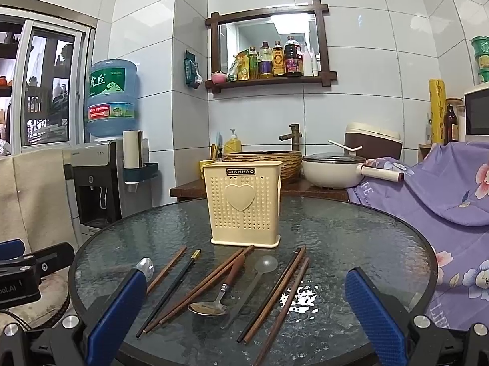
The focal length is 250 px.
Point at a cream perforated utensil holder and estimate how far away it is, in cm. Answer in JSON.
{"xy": [243, 191], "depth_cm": 44.1}
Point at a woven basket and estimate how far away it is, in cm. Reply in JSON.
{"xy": [292, 159], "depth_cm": 105.8}
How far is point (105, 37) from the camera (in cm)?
110.7
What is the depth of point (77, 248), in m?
1.094
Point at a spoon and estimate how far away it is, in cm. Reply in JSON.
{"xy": [267, 264], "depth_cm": 36.8}
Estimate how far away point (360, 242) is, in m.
0.451
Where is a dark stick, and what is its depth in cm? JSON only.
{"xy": [176, 283], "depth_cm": 33.8}
